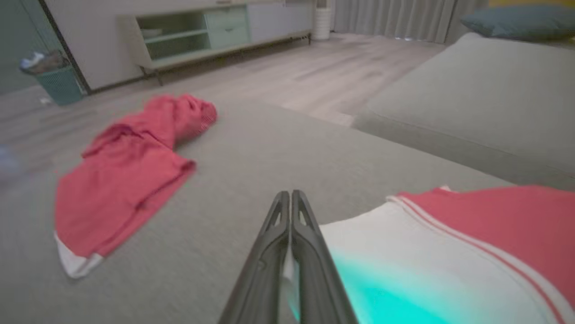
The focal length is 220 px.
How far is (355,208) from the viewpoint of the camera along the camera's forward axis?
201 mm

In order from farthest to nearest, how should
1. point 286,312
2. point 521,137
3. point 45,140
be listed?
point 45,140 → point 521,137 → point 286,312

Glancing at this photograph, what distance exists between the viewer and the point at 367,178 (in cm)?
23.5

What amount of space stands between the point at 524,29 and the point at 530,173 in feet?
3.765

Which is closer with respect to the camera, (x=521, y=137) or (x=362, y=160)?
(x=362, y=160)

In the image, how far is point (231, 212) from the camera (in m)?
0.208

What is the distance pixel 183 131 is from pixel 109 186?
115 millimetres

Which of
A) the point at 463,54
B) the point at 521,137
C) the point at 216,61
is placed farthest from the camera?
the point at 216,61

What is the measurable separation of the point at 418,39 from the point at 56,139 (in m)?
3.840

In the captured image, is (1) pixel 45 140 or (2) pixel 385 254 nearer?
(2) pixel 385 254

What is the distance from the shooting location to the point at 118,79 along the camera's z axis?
1.806 m

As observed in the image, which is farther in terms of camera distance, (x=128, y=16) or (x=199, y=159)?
(x=128, y=16)

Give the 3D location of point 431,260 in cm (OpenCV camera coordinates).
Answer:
(8.8, 4.9, 13.5)

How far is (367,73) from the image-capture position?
176.9 centimetres

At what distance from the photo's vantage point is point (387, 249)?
142 mm

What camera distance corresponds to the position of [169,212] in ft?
0.704

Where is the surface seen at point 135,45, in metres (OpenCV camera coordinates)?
(-1.168, -1.037, 1.653)

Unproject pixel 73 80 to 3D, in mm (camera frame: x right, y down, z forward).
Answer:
(-1615, -754, 1595)

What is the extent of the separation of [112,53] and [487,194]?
7.891 feet

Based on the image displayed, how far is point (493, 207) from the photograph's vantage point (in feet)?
0.540

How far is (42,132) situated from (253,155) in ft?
6.098

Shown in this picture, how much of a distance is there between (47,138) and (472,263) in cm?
192.4

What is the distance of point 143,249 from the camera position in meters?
0.186
